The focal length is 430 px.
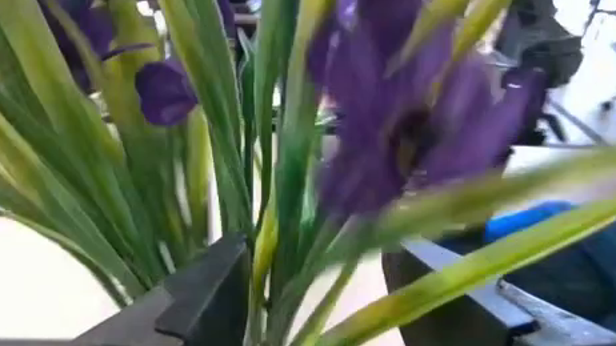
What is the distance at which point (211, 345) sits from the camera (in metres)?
0.07

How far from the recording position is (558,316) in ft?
0.21

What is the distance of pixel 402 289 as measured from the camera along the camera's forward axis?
3.67 inches

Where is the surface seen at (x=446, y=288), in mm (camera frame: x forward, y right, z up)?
(76, 24, -20)

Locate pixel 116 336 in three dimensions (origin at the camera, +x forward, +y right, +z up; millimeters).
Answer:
(55, -25, -22)

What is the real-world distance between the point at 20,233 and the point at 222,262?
0.46 meters

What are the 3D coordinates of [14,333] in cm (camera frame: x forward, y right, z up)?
(33.5, -24.3, -13.3)

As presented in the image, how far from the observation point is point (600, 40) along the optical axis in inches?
140.39

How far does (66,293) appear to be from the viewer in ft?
1.23

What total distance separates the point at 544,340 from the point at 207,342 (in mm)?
47

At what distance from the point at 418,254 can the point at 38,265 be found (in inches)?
16.95

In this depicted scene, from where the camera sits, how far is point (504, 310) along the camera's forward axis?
0.07 m

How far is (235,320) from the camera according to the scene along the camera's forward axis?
0.08 meters

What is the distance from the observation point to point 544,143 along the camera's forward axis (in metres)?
0.69

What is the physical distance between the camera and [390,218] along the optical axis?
3.99 inches
